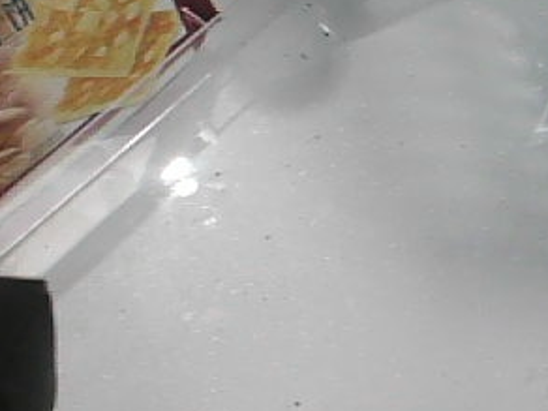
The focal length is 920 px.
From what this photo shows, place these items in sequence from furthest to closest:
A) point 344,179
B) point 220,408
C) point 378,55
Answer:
1. point 378,55
2. point 344,179
3. point 220,408

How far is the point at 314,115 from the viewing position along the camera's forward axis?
399mm

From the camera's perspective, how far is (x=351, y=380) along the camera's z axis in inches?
13.56

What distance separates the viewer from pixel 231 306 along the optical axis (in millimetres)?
361

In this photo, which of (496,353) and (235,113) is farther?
(235,113)

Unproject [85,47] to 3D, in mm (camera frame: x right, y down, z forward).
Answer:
(-73, -61, 359)

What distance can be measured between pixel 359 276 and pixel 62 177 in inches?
5.13

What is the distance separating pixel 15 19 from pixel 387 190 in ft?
0.521

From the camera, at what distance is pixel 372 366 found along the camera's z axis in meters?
0.346

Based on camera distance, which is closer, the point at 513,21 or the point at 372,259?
the point at 372,259

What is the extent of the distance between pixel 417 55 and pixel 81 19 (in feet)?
0.491

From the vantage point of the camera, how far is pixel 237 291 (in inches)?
14.31

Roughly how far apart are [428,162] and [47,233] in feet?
0.522

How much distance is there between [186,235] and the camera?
0.377 meters

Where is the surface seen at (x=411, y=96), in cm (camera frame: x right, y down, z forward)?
(6.1, -4.8, 40.0)

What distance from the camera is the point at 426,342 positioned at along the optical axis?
34.9 centimetres

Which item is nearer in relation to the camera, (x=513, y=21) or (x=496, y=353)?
(x=496, y=353)

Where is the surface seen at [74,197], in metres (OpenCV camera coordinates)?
(-0.082, -0.003, 0.387)

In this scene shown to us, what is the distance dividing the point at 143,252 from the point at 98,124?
56 millimetres

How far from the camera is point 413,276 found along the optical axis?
36.1 centimetres

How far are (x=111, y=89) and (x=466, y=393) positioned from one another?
0.601 ft

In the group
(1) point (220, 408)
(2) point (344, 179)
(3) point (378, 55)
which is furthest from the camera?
(3) point (378, 55)

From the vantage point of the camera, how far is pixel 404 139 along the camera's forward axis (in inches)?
15.36
